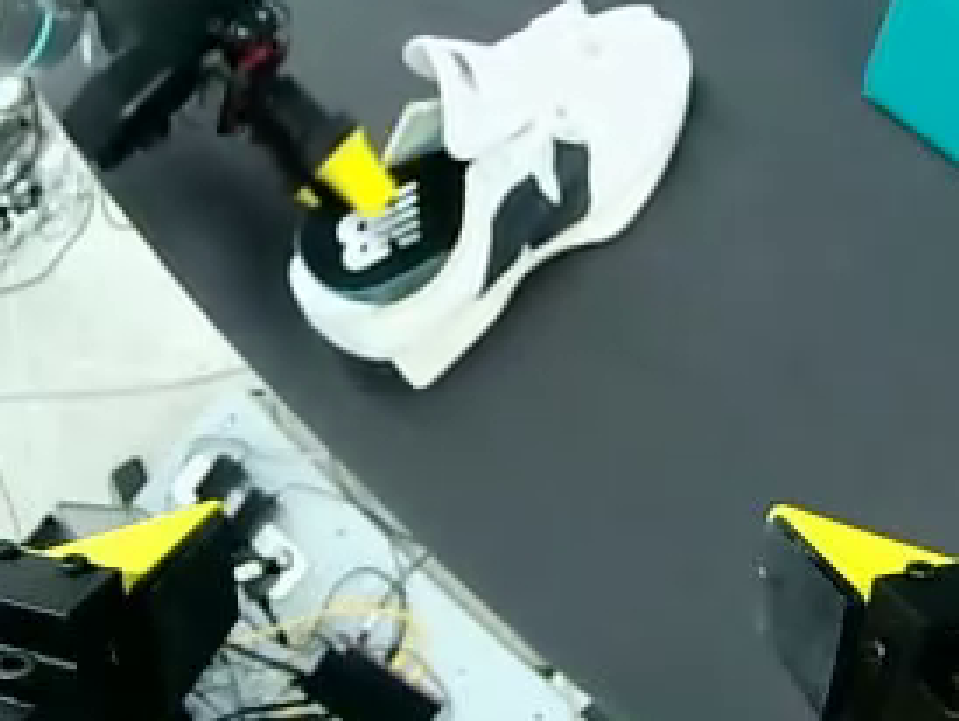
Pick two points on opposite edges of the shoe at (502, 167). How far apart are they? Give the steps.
Actual size ≈ 25.0 cm
Edge pixels: (389, 367), (592, 11)
Size in pixels = √((592 - 389)² + (367 - 11)²) = 410 px
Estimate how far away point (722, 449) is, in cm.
41.1
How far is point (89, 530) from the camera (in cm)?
97.6
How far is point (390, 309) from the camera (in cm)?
39.2
